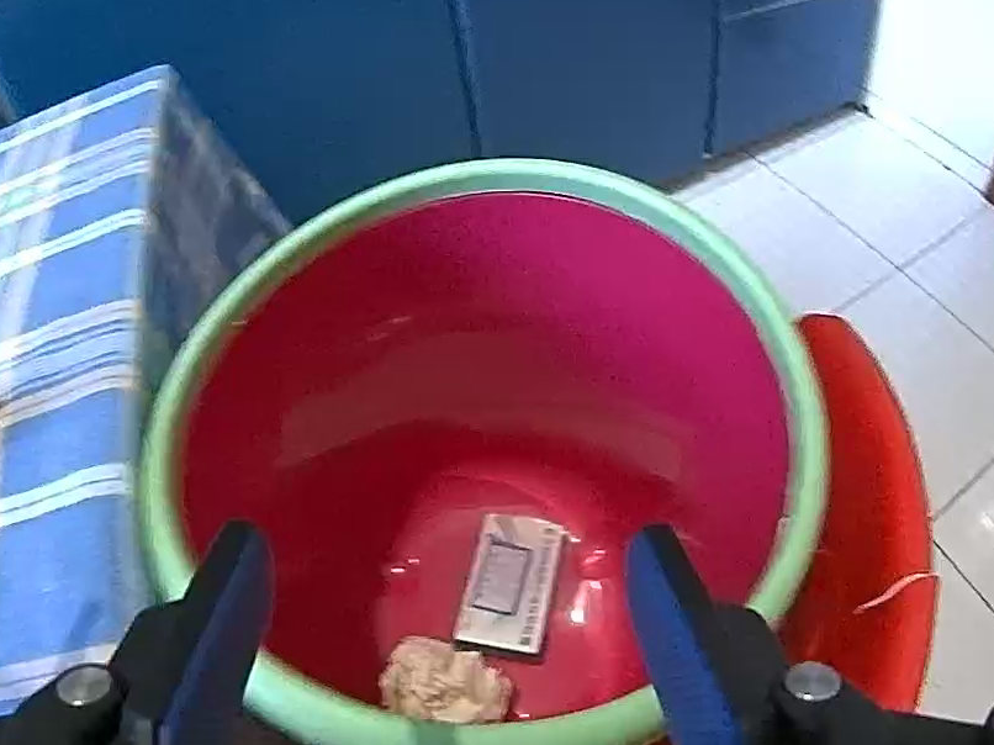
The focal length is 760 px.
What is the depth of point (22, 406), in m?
0.264
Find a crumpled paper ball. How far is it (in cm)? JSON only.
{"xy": [442, 680], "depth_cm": 38.5}
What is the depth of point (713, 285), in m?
0.294
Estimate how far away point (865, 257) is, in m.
0.975
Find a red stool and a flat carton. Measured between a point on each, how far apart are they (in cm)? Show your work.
Red stool: pixel (868, 513), depth ≈ 26.1 cm
Flat carton: pixel (508, 579), depth ≈ 44.6 cm
Gap in the image plane ≈ 15.1 cm
Depth gap = 44.6 − 26.1 = 18.5 cm
Total distance = √(gap in the image plane² + depth gap²) = √(15.1² + 18.5²) = 23.9 cm
